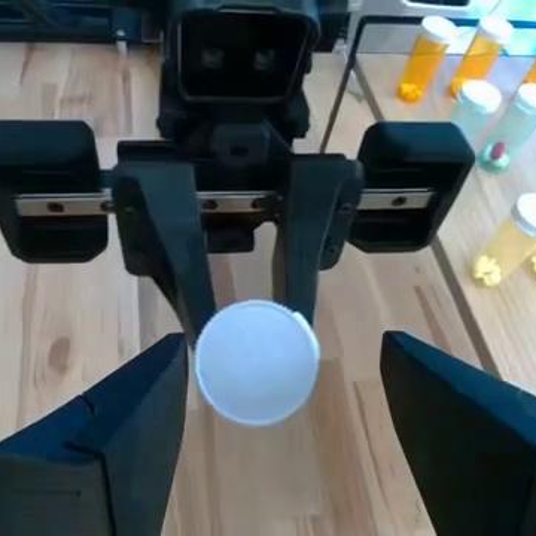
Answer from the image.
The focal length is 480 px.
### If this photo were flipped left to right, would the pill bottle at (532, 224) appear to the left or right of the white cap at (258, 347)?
left

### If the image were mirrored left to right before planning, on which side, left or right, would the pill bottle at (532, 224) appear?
left

